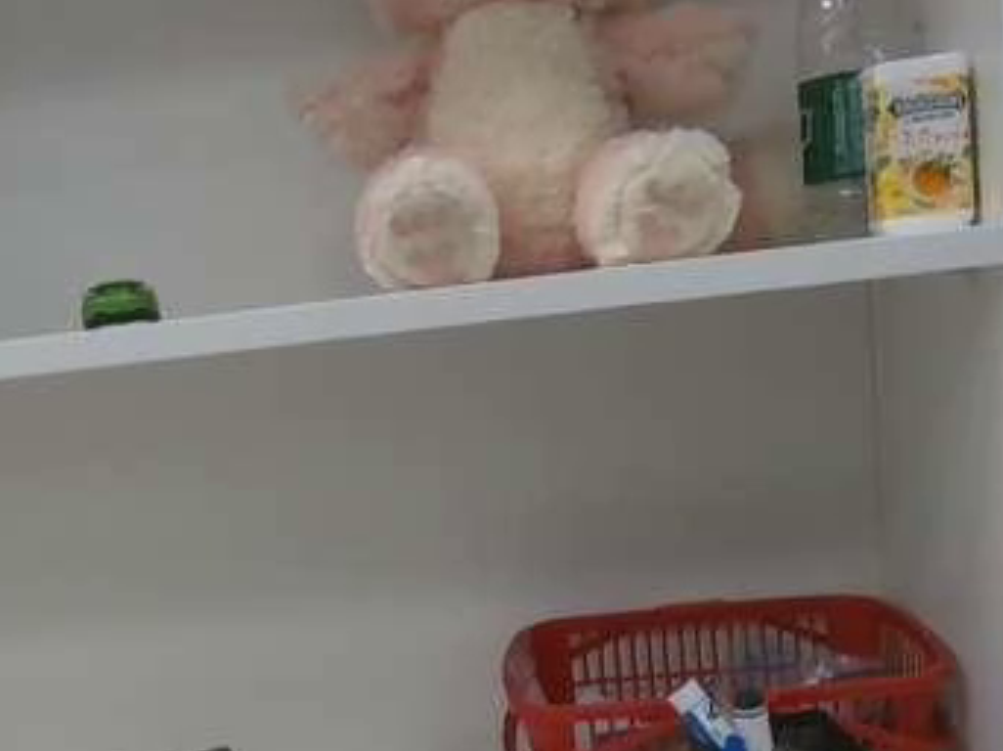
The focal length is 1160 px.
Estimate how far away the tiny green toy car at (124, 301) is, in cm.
59.5
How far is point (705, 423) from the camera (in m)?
0.774
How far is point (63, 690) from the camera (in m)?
0.852
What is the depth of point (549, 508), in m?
0.794
